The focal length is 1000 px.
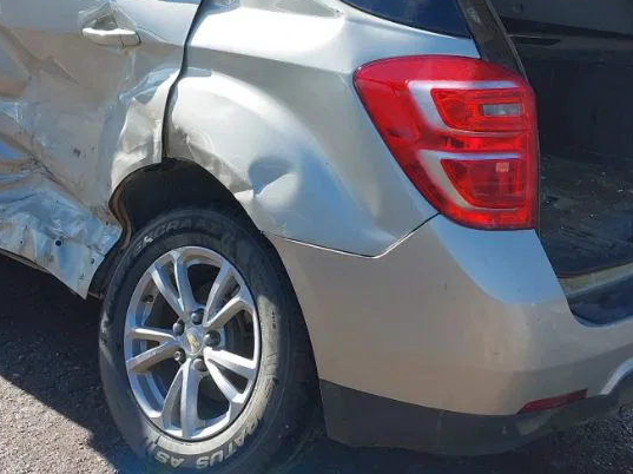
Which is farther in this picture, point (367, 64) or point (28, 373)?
point (28, 373)

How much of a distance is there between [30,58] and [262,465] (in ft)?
4.83

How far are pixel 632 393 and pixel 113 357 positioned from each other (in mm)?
1420

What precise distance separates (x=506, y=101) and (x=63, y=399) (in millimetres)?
1837

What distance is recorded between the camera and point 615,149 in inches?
142

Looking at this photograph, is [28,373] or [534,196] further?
[28,373]

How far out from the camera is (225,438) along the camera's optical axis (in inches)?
106

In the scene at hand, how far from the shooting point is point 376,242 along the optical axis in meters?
2.34

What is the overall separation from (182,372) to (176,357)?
0.26ft

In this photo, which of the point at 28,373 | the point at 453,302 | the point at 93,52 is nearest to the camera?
the point at 453,302

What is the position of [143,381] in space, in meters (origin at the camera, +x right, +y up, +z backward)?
(-0.51, -0.42, -2.95)

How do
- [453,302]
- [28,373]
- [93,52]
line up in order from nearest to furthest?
[453,302]
[93,52]
[28,373]

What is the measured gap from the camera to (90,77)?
116 inches

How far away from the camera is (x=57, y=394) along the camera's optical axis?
3367 mm

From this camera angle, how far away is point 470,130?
2312 mm

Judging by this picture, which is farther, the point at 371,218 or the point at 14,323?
the point at 14,323

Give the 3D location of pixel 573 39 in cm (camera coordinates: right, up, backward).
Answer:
(92, 71, -364)

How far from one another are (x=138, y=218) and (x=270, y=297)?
670mm

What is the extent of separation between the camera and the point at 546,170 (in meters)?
3.55

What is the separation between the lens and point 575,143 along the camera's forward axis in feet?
12.1

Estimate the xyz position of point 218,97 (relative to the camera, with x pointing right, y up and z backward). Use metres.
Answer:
(-0.25, 0.36, -2.57)

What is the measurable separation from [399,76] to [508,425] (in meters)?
0.86

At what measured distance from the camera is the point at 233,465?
105 inches
